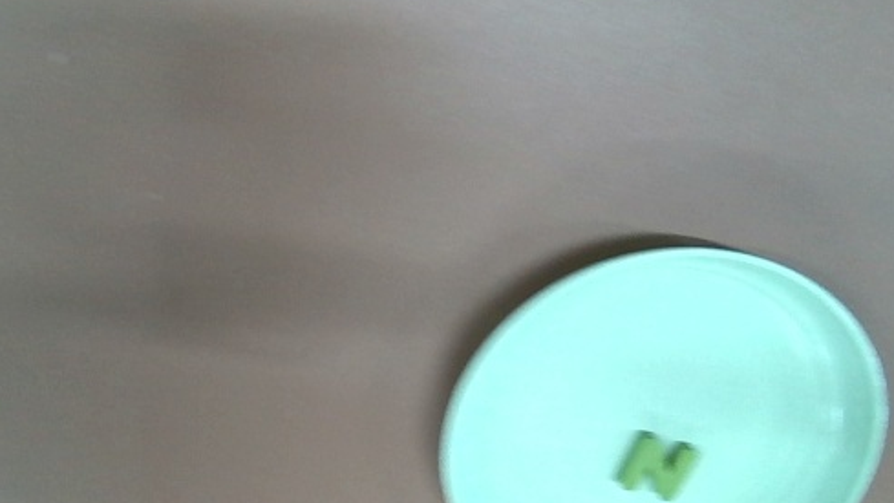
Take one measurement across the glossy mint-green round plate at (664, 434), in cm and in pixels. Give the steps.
Real span ≈ 19.6 cm
Edges: (443, 433), (883, 433)
Span in the image = 883 − 443 = 440 px
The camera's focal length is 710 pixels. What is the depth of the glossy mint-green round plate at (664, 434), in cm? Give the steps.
Depth = focal length × real span ÷ span in the image = 710 × 19.6 ÷ 440 = 31.6 cm
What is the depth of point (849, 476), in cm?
32.6
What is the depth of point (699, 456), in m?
0.344
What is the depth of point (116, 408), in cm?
34.7
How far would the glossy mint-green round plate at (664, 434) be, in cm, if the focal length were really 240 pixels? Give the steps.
Depth = focal length × real span ÷ span in the image = 240 × 19.6 ÷ 440 = 10.7 cm
